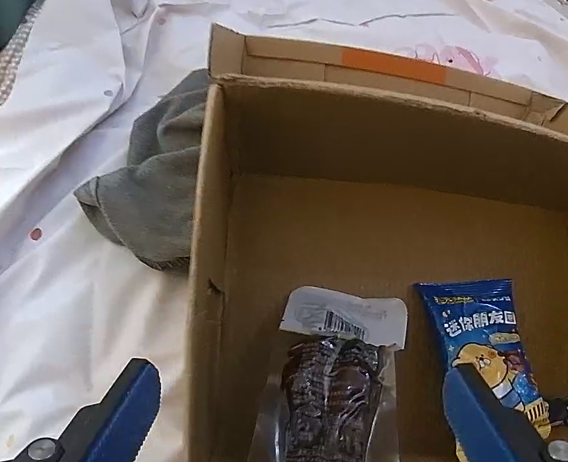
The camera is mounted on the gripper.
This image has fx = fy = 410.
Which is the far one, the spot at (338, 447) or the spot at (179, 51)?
The spot at (179, 51).
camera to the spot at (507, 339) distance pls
22.9cm.
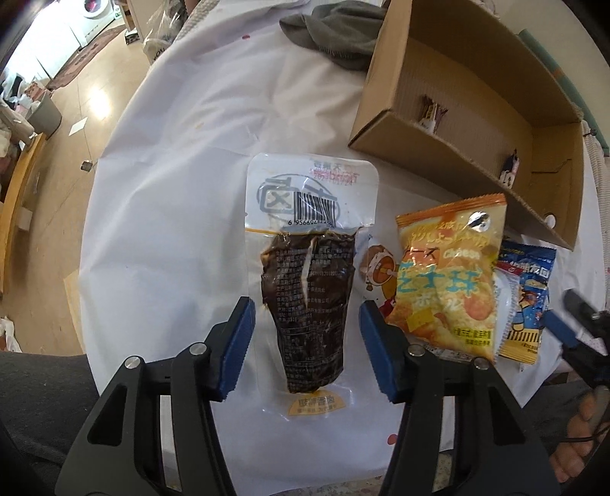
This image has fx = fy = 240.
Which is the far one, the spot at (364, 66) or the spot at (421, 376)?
The spot at (364, 66).
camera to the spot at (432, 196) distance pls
19.3cm.
